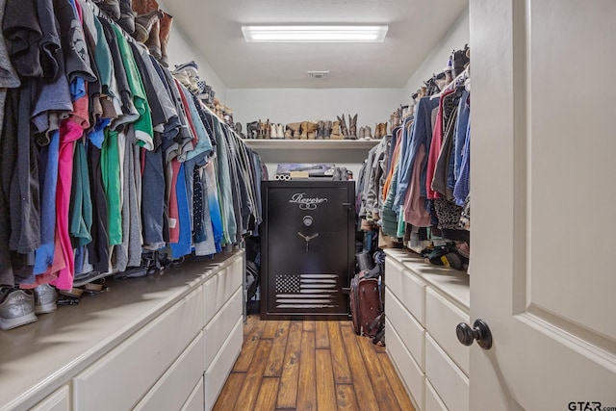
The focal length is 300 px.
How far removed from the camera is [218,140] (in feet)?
5.38

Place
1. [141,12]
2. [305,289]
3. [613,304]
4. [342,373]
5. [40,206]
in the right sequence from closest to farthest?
[613,304] → [40,206] → [141,12] → [342,373] → [305,289]

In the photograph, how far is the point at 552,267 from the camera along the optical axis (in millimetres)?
471

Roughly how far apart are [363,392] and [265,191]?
6.19ft

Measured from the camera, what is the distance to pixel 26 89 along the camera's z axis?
2.04ft

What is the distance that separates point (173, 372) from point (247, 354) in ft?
4.10

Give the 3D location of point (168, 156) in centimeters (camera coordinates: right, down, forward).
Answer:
(-52, -18, 111)

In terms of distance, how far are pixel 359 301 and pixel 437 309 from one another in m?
1.36

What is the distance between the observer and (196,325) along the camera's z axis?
4.43ft

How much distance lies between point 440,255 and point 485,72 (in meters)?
1.29

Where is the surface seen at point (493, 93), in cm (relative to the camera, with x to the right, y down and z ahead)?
(38, -23, 62)

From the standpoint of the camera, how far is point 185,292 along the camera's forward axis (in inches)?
48.8

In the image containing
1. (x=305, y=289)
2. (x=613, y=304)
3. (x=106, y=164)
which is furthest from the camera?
(x=305, y=289)

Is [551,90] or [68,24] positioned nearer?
[551,90]

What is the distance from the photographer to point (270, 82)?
3340 millimetres

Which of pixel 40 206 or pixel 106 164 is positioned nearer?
pixel 40 206

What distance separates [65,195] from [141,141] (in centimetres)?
29

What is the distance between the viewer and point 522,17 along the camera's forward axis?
1.76 feet

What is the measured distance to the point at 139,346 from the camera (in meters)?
0.87

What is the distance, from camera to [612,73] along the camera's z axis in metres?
0.38

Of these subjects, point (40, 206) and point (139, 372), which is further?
point (139, 372)

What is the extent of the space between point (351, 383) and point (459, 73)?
185cm

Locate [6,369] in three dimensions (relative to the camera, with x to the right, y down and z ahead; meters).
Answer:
(-0.61, 0.33, 0.60)
